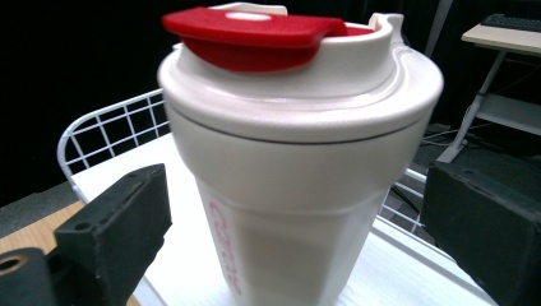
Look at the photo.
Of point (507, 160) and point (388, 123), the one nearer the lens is point (388, 123).
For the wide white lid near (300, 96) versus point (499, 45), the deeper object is point (499, 45).
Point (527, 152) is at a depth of 1663 mm.
